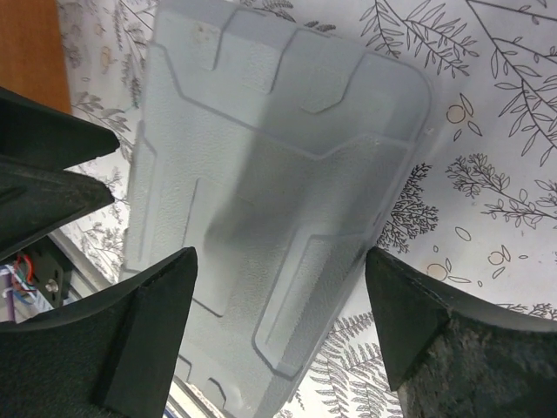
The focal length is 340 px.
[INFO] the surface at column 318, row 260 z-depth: 13.4 centimeters
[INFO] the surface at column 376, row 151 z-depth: 11.4 centimeters
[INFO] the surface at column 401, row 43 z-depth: 14.5 centimeters
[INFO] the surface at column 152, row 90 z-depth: 14.4 centimeters
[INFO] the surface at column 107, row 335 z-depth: 7.5 centimeters
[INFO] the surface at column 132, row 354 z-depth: 8.7 centimeters
